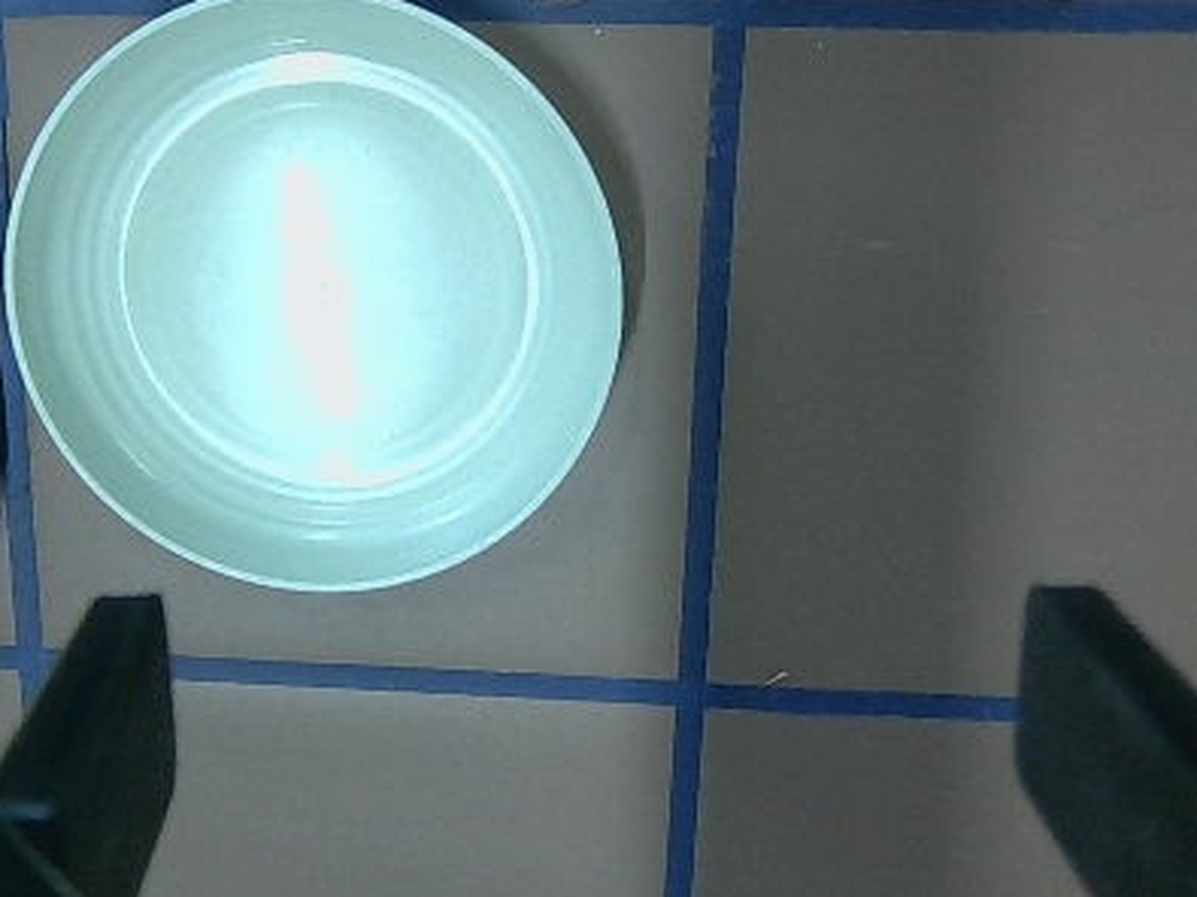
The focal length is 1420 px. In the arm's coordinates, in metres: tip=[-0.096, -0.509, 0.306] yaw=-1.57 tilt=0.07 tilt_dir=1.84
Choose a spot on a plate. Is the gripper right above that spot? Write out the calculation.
Plate: pixel (316, 289)
Spot straight below the gripper: (606, 198)
Offset right in the image ≈ -0.095 m
Offset up in the image ≈ -0.033 m
Image right, in the arm's axes = (cos(yaw), sin(yaw)) = (cos(-1.57), sin(-1.57)) = (0.001, -1.000)
Image up, in the arm's axes = (-sin(yaw), cos(yaw)) = (1.000, 0.001)
Move = offset right * image right + offset up * image up = -0.095 * (0.001, -1.000) + (-0.033) * (1.000, 0.001) = (-0.033, 0.095) m
Target = tip + move = (-0.096, -0.509) + (-0.033, 0.095) = (-0.129, -0.414) m
Distance to move = sqrt((-0.033)^2 + 0.095^2) = 0.101 m
Lined up (within 0.02 m)? 0.101 >= 0.02, so no
